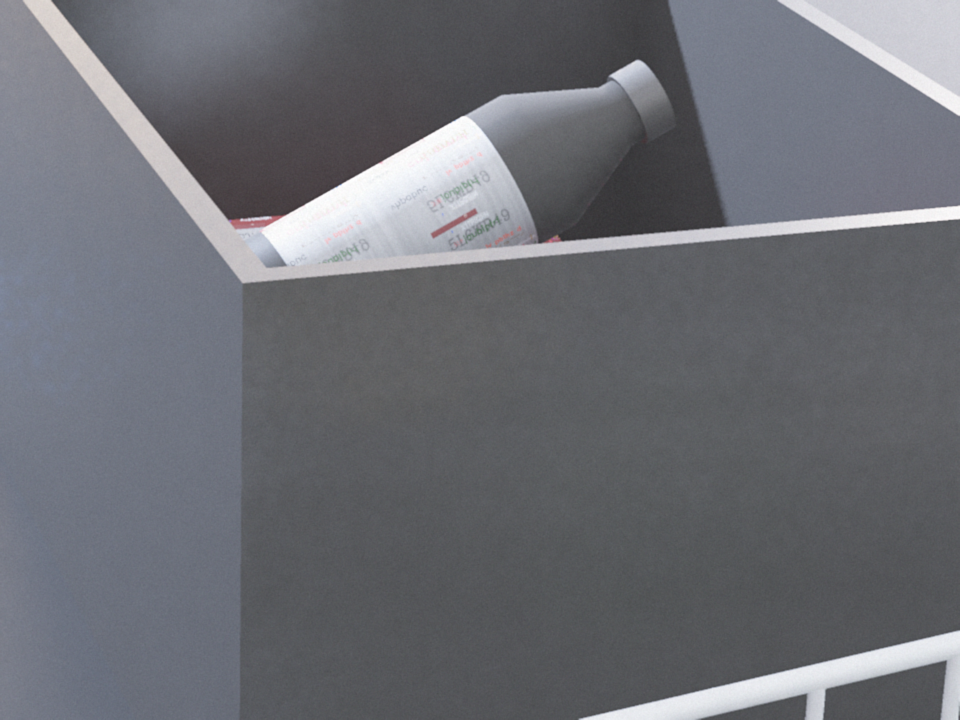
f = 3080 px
Please tell me the depth of the bottle at (x=480, y=178) as seen from the camera. Report lengths in meters. Roughly is fine. Return JSON. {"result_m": 1.16}
How big is the depth gap between pixel (x=603, y=44) and pixel (x=799, y=485)? Report lengths in meters. Roughly is fine. Return JSON. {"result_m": 0.35}
Less than 2 m between the lens and pixel (x=105, y=646)? Return JSON. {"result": true}
Depth of pixel (x=13, y=435) from the viewer? Report lengths in meters. Roughly is fine. Return JSON. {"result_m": 1.29}
Estimate how far the bottle at (x=480, y=178) lies from pixel (x=949, y=666) in the physical scene. Report lengths in meters. Roughly is fine. Return JSON. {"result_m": 0.32}
